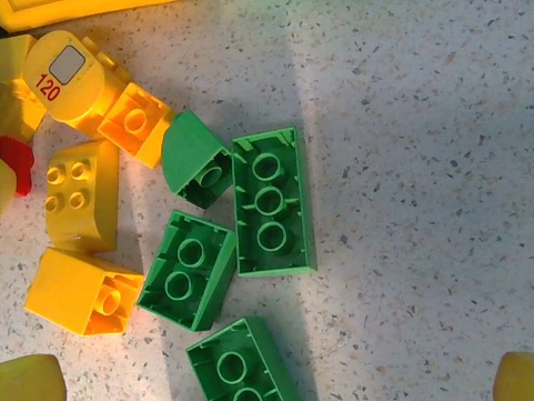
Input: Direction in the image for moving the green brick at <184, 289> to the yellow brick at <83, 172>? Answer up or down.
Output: Up.
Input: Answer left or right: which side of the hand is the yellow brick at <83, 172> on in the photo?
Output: Left.
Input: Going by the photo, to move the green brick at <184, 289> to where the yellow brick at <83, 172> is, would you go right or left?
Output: Left.
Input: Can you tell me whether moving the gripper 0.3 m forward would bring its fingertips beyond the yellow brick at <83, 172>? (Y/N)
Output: Y.
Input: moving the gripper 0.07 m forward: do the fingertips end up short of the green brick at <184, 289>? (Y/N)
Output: Y.
